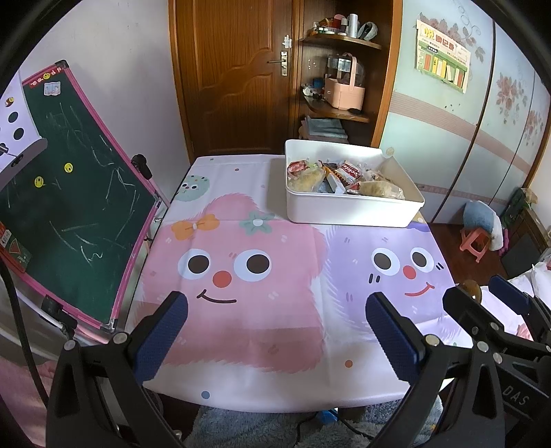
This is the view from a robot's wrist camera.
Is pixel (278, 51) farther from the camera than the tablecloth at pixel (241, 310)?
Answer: yes
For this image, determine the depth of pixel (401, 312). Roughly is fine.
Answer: 31 cm
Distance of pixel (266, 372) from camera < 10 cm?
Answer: no
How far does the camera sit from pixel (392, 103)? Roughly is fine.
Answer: 78 cm
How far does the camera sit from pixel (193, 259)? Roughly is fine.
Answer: 39 cm
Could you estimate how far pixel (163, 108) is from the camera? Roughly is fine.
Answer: 112 cm
